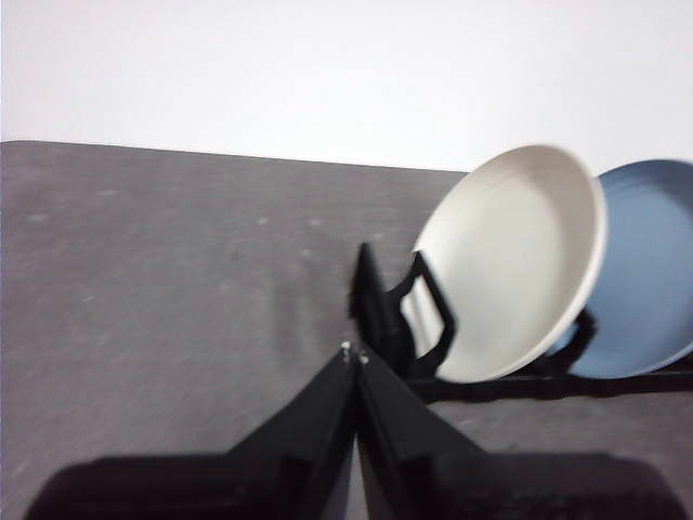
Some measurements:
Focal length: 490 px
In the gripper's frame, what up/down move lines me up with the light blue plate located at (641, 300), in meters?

0.104 meters down

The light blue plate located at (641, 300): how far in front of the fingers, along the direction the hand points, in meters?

0.259 meters

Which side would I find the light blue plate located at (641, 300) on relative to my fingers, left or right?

Right

